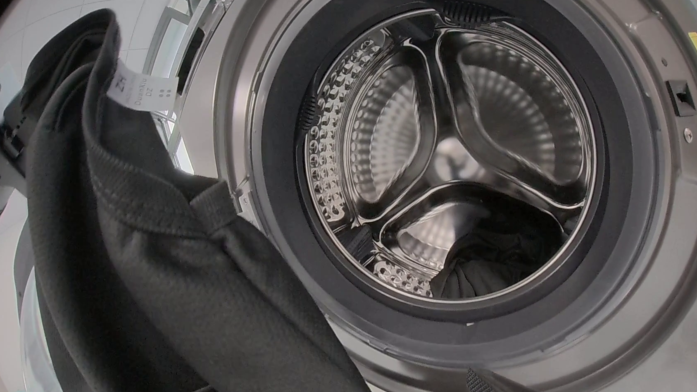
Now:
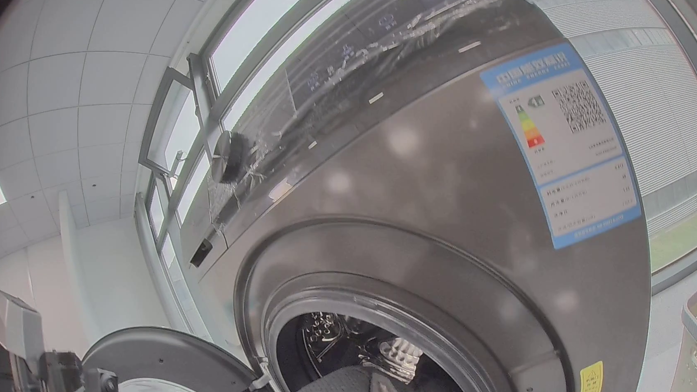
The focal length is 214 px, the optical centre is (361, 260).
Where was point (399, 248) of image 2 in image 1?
out of view
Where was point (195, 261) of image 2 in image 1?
[179, 92]
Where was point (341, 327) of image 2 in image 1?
[352, 213]
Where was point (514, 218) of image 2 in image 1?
out of view
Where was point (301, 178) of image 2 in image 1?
out of view
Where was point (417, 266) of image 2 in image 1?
out of view
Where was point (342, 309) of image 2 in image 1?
out of view
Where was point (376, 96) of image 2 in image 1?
out of view
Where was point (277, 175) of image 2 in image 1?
out of view
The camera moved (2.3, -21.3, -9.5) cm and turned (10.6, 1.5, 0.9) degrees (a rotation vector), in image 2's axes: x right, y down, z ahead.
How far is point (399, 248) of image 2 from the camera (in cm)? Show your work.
Match in image 1: out of view, so can't triangulate
Estimated depth ~ 15.4 cm
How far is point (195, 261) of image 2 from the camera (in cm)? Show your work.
Match in image 1: (179, 92)
Lens distortion: too large to triangulate
Estimated depth ~ 34.1 cm
